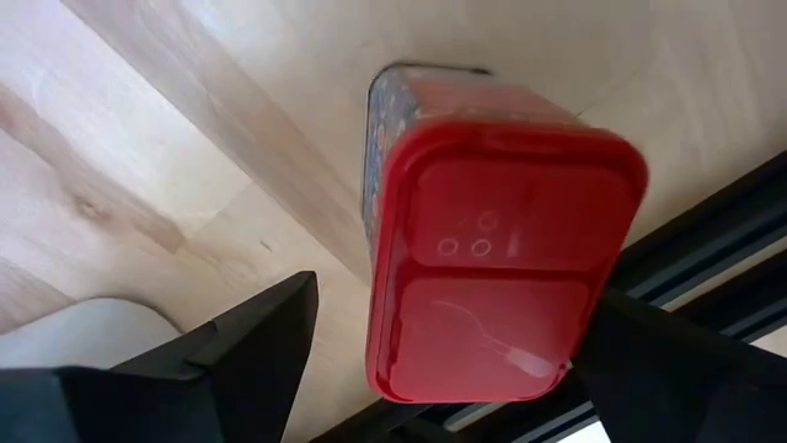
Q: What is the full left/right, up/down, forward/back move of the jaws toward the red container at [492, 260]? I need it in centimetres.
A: About 0.7 centimetres to the right, 2.5 centimetres up and 3.1 centimetres back.
